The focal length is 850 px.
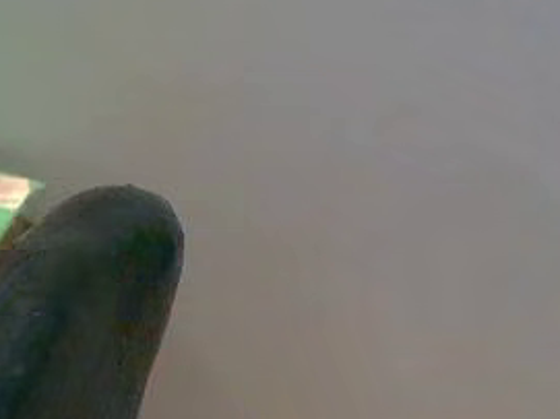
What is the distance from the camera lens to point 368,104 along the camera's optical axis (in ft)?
1.397

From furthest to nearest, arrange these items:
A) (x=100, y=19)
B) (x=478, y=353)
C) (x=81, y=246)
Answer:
1. (x=478, y=353)
2. (x=100, y=19)
3. (x=81, y=246)

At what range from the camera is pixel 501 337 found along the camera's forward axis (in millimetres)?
513

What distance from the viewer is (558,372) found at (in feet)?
1.699

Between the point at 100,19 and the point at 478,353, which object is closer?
the point at 100,19

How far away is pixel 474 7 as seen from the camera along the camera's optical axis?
369 millimetres

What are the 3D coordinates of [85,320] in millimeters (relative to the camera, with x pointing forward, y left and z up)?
(75, 16, -9)

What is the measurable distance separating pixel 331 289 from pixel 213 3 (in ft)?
0.668

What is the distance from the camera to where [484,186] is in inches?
17.25

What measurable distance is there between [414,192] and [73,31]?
0.199 metres

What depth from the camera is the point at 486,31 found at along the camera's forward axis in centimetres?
37.6

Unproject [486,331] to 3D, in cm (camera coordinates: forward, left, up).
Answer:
(51.5, -12.8, -7.5)

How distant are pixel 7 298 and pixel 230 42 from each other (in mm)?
361

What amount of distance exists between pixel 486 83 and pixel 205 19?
5.58 inches

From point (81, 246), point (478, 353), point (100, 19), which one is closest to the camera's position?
point (81, 246)

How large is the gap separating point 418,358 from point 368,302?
0.058 metres

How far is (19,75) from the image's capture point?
0.479 meters

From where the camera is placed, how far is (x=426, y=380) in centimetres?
56.5

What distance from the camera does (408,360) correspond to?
21.94 inches

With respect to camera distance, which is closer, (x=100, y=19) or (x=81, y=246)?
(x=81, y=246)

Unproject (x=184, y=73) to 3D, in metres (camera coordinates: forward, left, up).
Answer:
(0.446, 0.049, 0.072)

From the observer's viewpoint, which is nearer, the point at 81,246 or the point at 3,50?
the point at 81,246
